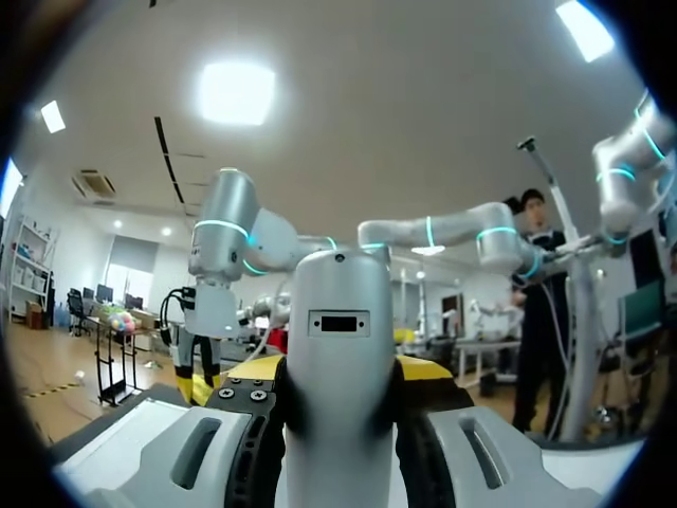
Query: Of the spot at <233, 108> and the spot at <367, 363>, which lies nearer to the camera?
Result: The spot at <367, 363>
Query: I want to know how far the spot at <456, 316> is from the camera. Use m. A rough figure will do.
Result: 4.6 m
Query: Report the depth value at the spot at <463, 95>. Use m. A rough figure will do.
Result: 1.3 m
